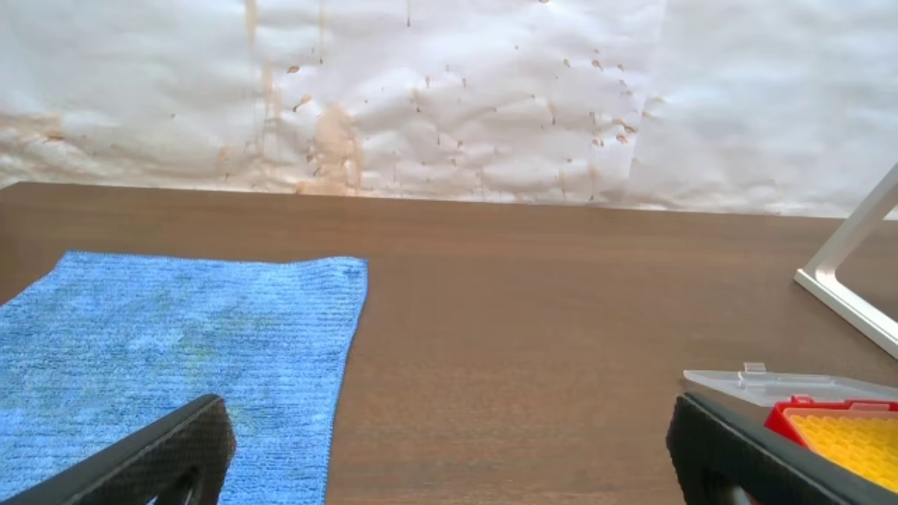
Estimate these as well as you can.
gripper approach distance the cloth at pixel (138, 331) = 20.5 cm
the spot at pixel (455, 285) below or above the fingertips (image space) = Above
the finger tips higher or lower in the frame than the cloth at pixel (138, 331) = Lower
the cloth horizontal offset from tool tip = Left: 25.2 cm
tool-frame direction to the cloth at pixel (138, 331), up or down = Down
